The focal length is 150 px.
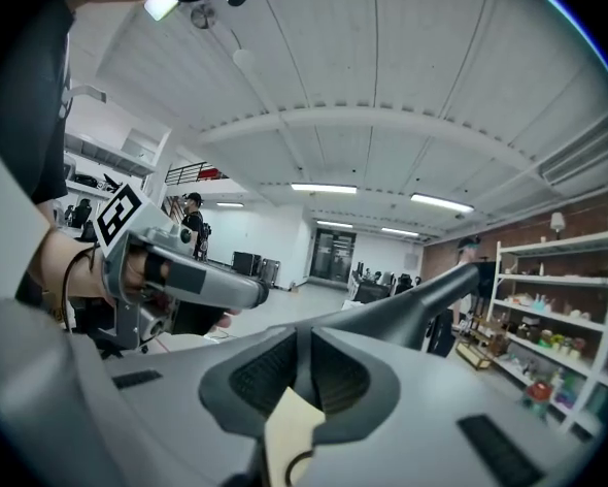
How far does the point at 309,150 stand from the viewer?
7.562ft

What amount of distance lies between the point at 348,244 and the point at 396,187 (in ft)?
8.666

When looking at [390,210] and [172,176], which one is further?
[172,176]

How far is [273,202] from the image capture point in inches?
188.98

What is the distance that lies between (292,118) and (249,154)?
1406 mm

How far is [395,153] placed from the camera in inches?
74.65

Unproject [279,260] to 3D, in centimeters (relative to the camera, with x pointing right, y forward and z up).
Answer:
(-75.9, 480.2, -53.2)

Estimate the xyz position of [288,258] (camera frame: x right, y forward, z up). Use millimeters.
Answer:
(-492, 4745, -461)

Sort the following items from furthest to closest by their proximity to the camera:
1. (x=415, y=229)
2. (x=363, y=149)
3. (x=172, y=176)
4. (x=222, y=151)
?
(x=172, y=176)
(x=415, y=229)
(x=222, y=151)
(x=363, y=149)

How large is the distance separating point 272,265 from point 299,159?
10.737ft

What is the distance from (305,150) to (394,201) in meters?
2.272

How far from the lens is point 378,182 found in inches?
109.55

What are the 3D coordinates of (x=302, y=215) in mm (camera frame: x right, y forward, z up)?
(-48, 4785, 881)

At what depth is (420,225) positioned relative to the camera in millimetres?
4375

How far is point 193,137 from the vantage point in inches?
78.39

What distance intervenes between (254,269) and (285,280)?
1061 mm

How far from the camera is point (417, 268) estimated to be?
4.724 meters

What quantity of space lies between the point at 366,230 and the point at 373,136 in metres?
3.718

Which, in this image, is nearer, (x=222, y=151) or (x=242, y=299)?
(x=242, y=299)

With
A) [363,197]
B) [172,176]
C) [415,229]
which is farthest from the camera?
[172,176]

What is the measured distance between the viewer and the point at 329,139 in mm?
1989

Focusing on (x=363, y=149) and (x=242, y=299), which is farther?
(x=363, y=149)

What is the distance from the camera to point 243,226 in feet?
16.999
